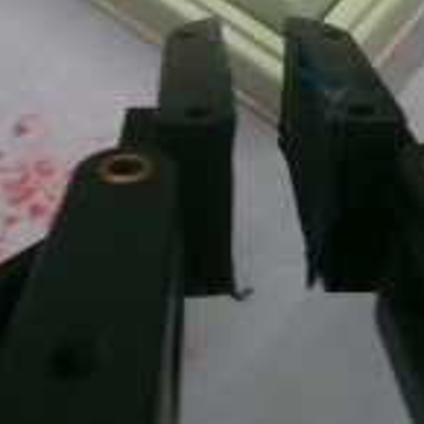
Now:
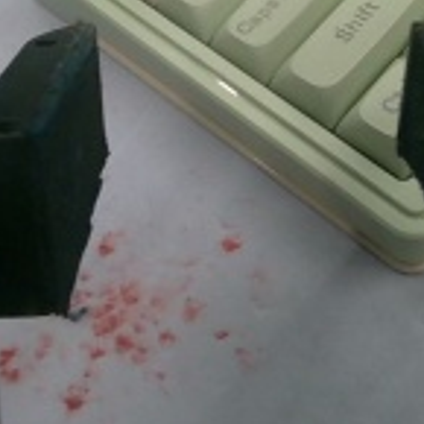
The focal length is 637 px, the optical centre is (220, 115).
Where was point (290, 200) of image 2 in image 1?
hidden
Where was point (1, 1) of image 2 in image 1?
out of view
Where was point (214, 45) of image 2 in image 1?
out of view
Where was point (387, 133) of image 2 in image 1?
out of view
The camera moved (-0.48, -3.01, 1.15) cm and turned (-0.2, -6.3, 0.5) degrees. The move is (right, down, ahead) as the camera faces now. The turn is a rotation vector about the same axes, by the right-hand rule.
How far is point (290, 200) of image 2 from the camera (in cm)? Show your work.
Same point in image 1: hidden, so can't triangulate
Depth by eye ≈ 15.5 cm
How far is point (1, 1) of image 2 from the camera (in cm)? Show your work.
Same point in image 1: out of view, so can't triangulate
Depth by eye ≈ 21.5 cm
